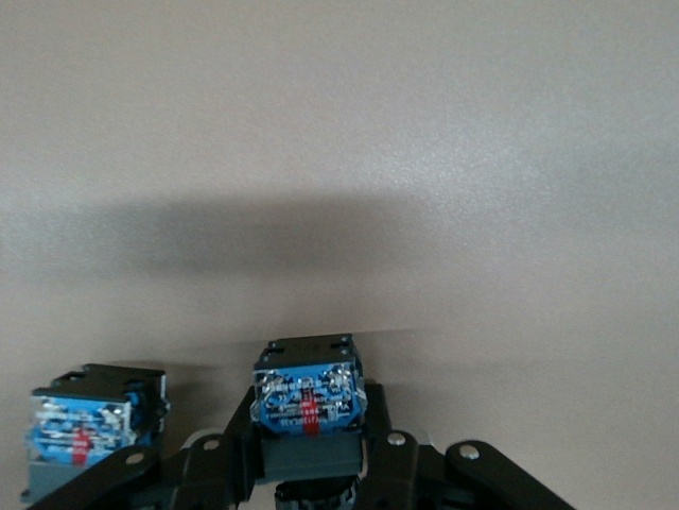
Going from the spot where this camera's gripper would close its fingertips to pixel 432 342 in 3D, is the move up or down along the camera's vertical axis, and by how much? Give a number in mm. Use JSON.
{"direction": "up", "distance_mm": 27}

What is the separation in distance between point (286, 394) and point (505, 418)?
90 mm

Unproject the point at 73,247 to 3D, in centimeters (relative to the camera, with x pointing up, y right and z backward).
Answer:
(0.4, -10.5, -15.9)

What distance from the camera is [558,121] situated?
0.147m

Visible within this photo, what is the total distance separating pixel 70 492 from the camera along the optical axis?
3.76 inches

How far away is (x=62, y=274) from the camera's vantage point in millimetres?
160

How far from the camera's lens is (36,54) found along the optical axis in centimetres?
15.0

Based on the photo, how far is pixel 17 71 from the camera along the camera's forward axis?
151mm

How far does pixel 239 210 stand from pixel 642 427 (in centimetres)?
17.8

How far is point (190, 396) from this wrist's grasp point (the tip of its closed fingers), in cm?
5.0

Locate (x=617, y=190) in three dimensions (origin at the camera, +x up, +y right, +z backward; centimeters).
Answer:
(2.4, 10.1, -14.9)

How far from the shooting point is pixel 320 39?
0.480 feet

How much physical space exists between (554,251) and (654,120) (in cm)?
5.7

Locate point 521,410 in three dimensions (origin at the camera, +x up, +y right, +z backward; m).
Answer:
(-0.061, 0.071, -0.161)

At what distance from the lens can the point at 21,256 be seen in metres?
0.160

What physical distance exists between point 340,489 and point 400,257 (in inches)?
3.23

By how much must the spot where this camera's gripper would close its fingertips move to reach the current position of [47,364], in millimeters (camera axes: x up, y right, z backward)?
(16, -109, -1)

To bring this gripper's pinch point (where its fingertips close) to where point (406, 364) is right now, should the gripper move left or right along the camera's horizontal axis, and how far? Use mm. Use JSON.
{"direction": "right", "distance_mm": 36}

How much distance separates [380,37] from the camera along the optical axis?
14.6 cm

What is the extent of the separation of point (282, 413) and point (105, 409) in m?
0.063

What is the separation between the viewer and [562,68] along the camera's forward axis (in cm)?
14.5

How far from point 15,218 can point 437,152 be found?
0.164 m
